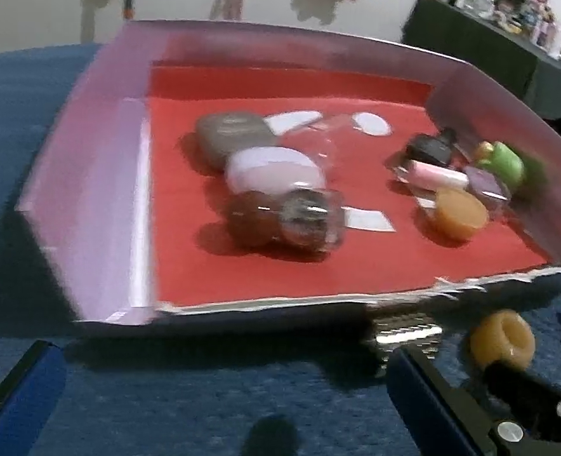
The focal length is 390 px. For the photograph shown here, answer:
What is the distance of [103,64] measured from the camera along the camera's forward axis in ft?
0.629

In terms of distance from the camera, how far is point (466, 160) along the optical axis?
310 millimetres

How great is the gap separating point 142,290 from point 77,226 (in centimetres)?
4.2

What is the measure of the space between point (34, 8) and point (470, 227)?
1.450 m

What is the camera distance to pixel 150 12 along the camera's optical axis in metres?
1.178

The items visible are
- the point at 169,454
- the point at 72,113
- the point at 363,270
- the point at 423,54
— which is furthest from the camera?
the point at 423,54

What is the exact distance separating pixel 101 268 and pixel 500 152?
0.934 ft

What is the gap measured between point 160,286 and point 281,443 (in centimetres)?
8.4

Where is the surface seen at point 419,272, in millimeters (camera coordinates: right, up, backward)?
(76, -23, -204)

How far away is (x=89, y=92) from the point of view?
164 millimetres

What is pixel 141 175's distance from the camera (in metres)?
0.220

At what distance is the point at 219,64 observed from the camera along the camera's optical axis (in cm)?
28.8

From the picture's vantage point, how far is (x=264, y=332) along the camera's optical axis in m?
0.161

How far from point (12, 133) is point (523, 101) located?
4.374 ft

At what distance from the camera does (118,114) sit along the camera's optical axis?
0.764 ft

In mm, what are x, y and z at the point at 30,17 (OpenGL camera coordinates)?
(-842, 756, -1022)

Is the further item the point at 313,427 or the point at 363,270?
the point at 363,270

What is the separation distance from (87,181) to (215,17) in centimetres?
134.6

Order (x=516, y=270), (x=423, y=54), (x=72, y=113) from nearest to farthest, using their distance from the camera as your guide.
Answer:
(x=72, y=113)
(x=516, y=270)
(x=423, y=54)

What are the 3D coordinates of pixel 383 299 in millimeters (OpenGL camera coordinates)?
(38, -25, -138)

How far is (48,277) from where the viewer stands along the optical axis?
157mm

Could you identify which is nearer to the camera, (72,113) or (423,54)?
(72,113)

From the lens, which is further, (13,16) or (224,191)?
(13,16)
